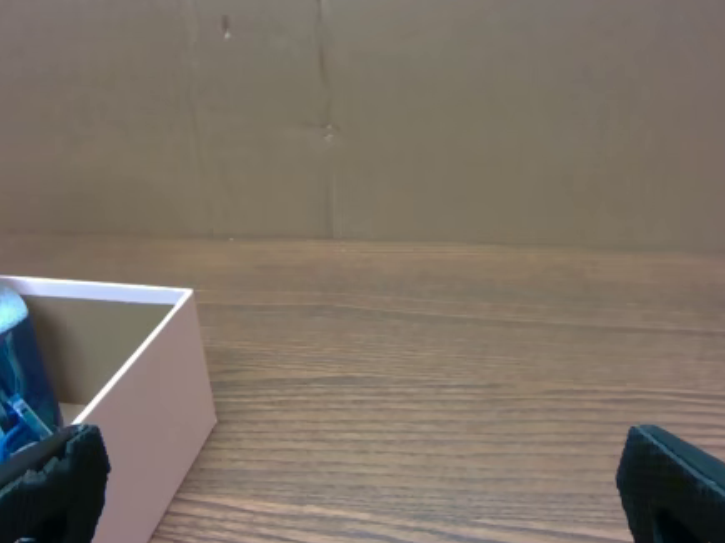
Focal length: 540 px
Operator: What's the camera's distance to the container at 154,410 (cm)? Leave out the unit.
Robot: 28.3
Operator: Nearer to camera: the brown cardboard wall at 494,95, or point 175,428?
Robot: point 175,428
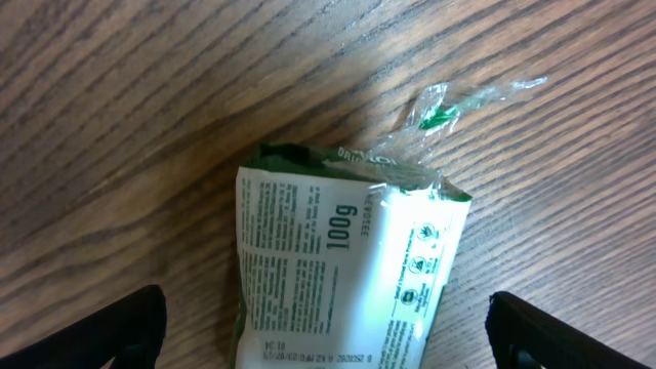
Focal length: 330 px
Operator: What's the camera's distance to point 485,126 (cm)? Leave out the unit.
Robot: 10.0
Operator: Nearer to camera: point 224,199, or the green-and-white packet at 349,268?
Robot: green-and-white packet at 349,268
